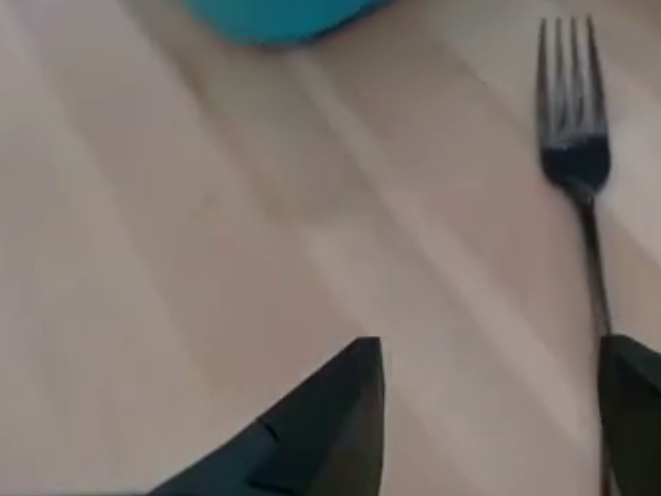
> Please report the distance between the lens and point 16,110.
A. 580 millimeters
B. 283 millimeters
B. 283 millimeters
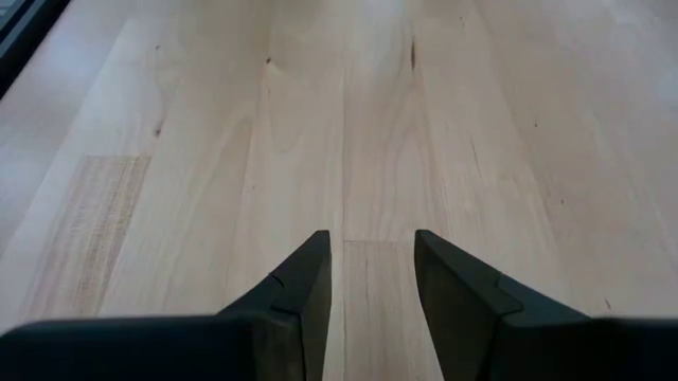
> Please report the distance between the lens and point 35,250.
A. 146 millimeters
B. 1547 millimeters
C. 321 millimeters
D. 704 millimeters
A. 146 millimeters
